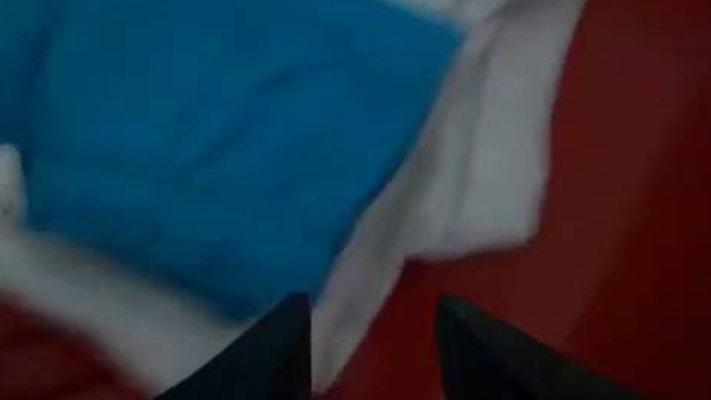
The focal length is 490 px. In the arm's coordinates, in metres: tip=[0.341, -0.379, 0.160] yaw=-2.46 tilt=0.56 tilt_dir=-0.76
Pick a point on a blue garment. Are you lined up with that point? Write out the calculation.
Blue garment: pixel (208, 99)
Spot straight below the gripper: (363, 320)
Error right in the image ≈ -0.065 m
Error up in the image ≈ 0.093 m
Image right, in the arm's axes = (cos(yaw), sin(yaw)) = (cos(-2.46), sin(-2.46)) = (-0.777, -0.630)
Image up, in the arm's axes = (-sin(yaw), cos(yaw)) = (0.630, -0.777)
Move = error right × image right + error up × image up = -0.065 × (-0.777, -0.630) + 0.093 × (0.630, -0.777) = (0.109, -0.031) m
Target = tip + move = (0.341, -0.379) + (0.109, -0.031) = (0.450, -0.410) m
Distance to move = √(0.109² + (-0.031)²) = 0.113 m
Lined up (within 0.02 m)? 0.113 ≥ 0.02, so no
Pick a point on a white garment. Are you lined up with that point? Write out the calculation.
White garment: pixel (456, 206)
Spot straight below the gripper: (363, 320)
Error right in the image ≈ 0.046 m
Error up in the image ≈ 0.055 m
Image right, in the arm's axes = (cos(yaw), sin(yaw)) = (cos(-2.46), sin(-2.46)) = (-0.777, -0.630)
Image up, in the arm's axes = (-sin(yaw), cos(yaw)) = (0.630, -0.777)
Move = error right × image right + error up × image up = 0.046 × (-0.777, -0.630) + 0.055 × (0.630, -0.777) = (-0.001, -0.072) m
Target = tip + move = (0.341, -0.379) + (-0.001, -0.072) = (0.340, -0.451) m
Distance to move = √((-0.001)² + (-0.072)²) = 0.072 m
Lined up (within 0.02 m)? 0.072 ≥ 0.02, so no
